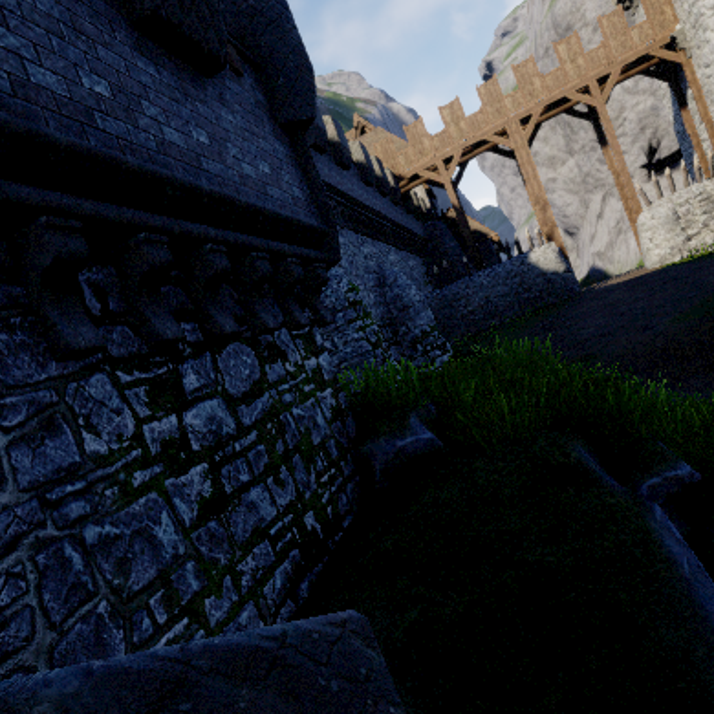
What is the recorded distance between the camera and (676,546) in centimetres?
519

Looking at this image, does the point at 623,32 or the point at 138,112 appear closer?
the point at 138,112

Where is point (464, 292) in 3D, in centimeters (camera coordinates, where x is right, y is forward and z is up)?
(574, 3373, 338)

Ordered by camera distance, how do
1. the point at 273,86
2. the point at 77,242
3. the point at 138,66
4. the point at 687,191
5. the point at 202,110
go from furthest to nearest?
the point at 687,191
the point at 273,86
the point at 202,110
the point at 138,66
the point at 77,242

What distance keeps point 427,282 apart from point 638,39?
51.7 ft

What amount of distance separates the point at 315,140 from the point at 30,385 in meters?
19.5

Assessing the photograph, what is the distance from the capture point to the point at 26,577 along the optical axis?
9.39ft

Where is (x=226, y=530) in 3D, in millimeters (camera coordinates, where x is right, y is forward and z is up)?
(-1095, 4644, -1444)

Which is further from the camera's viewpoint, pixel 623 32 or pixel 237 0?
pixel 623 32

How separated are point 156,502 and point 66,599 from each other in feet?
3.43

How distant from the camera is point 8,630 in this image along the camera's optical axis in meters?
2.66

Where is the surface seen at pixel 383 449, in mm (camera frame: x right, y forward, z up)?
(313, 7516, -1222)

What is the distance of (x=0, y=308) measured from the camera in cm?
343

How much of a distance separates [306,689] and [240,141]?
21.3 ft

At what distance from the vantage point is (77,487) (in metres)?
3.41

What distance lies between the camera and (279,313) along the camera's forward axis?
7.39 m

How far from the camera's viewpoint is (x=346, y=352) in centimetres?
1621

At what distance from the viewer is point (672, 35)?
100ft

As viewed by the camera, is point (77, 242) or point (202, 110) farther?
point (202, 110)

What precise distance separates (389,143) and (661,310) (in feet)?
66.1

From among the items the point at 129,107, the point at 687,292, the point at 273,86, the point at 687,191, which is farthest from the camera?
the point at 687,191

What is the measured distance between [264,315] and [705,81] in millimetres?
31256

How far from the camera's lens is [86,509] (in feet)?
11.2
